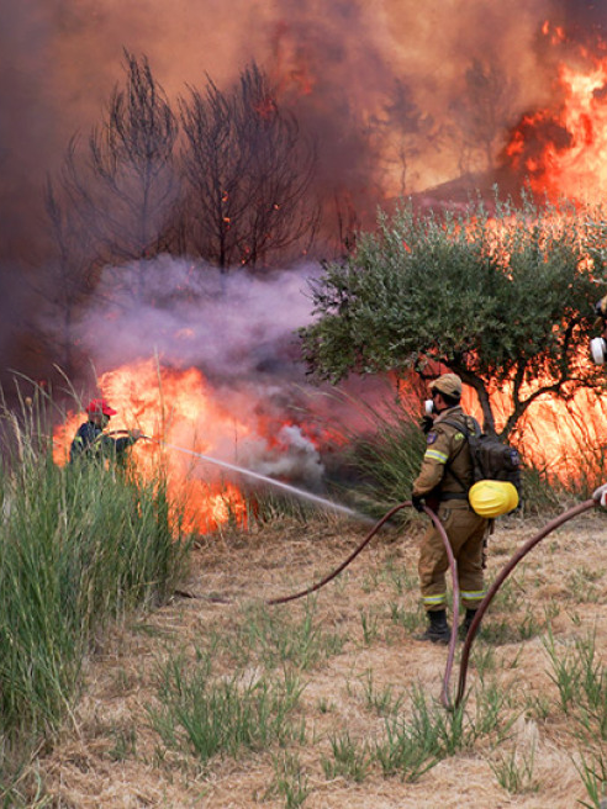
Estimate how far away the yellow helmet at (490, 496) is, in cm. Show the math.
Endpoints: (467, 498), (519, 498)
Actual span ≈ 33.2 cm
Apparent span = 519 - 467 = 52 px
Focal length ≈ 970 px
Distance = focal length × actual span / apparent span = 970 × 33.2 / 52 = 619.3 cm
